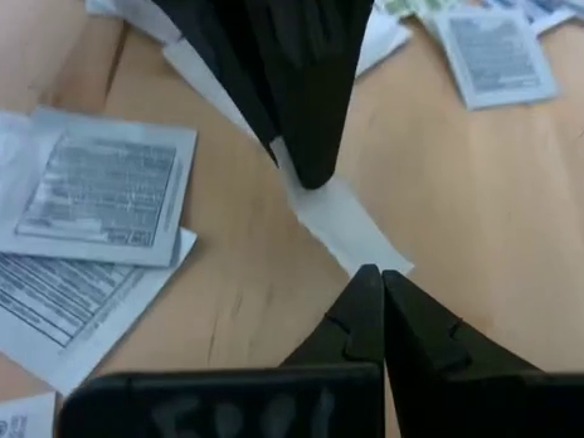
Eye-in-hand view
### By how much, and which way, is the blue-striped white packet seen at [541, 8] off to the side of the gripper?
I'd say 0.09 m to the right.

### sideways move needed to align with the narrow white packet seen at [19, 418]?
My estimate is 0.09 m to the left.

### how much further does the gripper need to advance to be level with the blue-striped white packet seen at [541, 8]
0.13 m from the fingertips.

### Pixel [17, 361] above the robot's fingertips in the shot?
No.

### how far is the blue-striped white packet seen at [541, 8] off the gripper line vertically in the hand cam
Moving 0.08 m up aligns it.

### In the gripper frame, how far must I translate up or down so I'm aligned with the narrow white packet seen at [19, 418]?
Shift 0.02 m down to line up.

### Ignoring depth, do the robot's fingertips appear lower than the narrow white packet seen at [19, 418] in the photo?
No.

